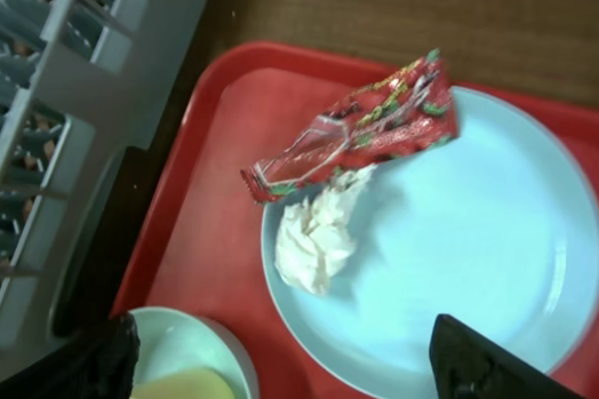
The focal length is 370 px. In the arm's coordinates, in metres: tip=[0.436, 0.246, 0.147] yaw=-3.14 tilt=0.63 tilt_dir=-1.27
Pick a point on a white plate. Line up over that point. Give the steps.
White plate: at (476, 226)
Where the gripper would land: (332, 290)
Gap right in the picture ≈ 0.088 m
Gap up in the picture ≈ 0.040 m
Picture right, in the arm's axes = (cos(yaw), sin(yaw)) = (cos(-3.14), sin(-3.14)) = (-1.000, -0.002)
Picture up, in the arm's axes = (-sin(yaw), cos(yaw)) = (0.002, -1.000)
Move = gap right × picture right + gap up × picture up = 0.088 × (-1.000, -0.002) + 0.040 × (0.002, -1.000) = (-0.088, -0.040) m
Goal = tip + move = (0.436, 0.246) + (-0.088, -0.040) = (0.348, 0.206) m
Distance to move = √((-0.088)² + (-0.040)²) = 0.097 m
Lined up before the move (within 0.02 m)? 0.097 ≥ 0.02, so no
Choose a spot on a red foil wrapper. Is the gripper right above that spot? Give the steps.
Red foil wrapper: at (392, 120)
Where the gripper would land: (332, 290)
Gap right in the picture ≈ 0.040 m
Gap up in the picture ≈ 0.102 m
Picture right, in the arm's axes = (cos(yaw), sin(yaw)) = (cos(-3.14), sin(-3.14)) = (-1.000, -0.002)
Picture up, in the arm's axes = (-sin(yaw), cos(yaw)) = (0.002, -1.000)
Move = gap right × picture right + gap up × picture up = 0.040 × (-1.000, -0.002) + 0.102 × (0.002, -1.000) = (-0.040, -0.102) m
Goal = tip + move = (0.436, 0.246) + (-0.040, -0.102) = (0.396, 0.144) m
Distance to move = √((-0.040)² + (-0.102)²) = 0.110 m
Lined up (within 0.02 m)? 0.110 ≥ 0.02, so no
